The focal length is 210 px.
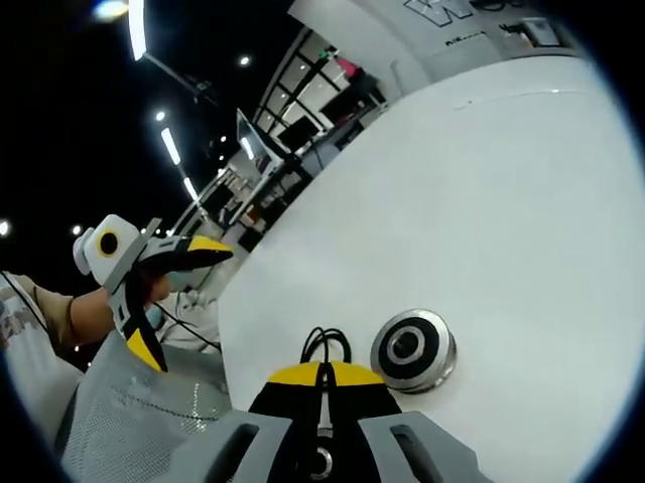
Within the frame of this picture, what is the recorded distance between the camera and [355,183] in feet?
1.152

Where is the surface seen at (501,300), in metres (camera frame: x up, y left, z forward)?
(-0.023, -0.092, 0.081)

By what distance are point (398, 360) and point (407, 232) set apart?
0.380 feet

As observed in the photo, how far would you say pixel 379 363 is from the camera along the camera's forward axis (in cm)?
9.3

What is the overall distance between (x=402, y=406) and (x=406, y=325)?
0.144 feet

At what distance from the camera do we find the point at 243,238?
329.9 centimetres

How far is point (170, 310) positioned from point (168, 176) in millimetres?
3237

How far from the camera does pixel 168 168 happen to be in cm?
258.0

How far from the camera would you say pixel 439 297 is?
112mm

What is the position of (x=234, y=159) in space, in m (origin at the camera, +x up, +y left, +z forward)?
(1.960, 1.849, 3.738)

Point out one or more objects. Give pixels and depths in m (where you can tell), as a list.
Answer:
- rings [325,343]
- wheel [413,348]: 0.085 m

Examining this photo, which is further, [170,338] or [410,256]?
[170,338]

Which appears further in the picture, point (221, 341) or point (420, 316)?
point (221, 341)

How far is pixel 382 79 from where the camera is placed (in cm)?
142.9

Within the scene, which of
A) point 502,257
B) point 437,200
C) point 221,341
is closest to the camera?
point 502,257

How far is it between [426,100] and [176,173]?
390.0cm

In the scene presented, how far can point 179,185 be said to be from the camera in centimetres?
320.3

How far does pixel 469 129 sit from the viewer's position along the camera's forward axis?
203mm
